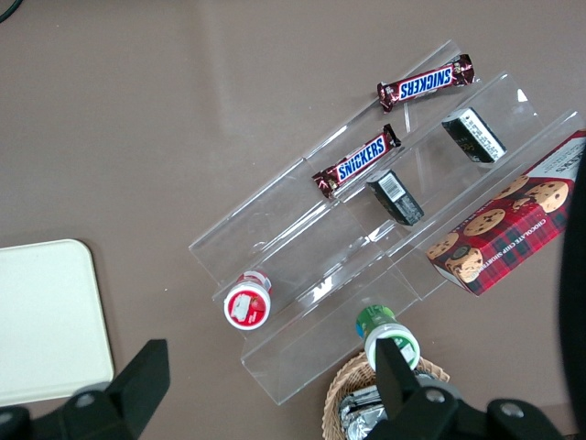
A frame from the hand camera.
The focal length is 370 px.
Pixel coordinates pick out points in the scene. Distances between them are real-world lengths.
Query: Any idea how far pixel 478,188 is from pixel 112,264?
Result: It comes to 57.3 centimeters.
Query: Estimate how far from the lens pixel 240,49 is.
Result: It's about 55.3 centimeters away.
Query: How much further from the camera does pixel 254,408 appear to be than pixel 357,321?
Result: Pixel 254,408 sits 14.1 centimeters further back.
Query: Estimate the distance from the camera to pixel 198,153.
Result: 56.5 centimeters or so.
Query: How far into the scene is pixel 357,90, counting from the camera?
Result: 56.2 centimeters or so.
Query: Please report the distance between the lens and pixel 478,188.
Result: 53.5 centimeters from the camera.
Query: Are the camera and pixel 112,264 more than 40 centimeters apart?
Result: yes
